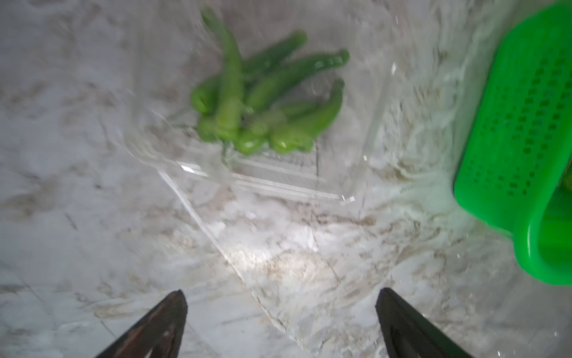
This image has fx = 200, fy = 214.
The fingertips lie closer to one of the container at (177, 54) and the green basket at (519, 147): the container.
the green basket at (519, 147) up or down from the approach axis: Up.
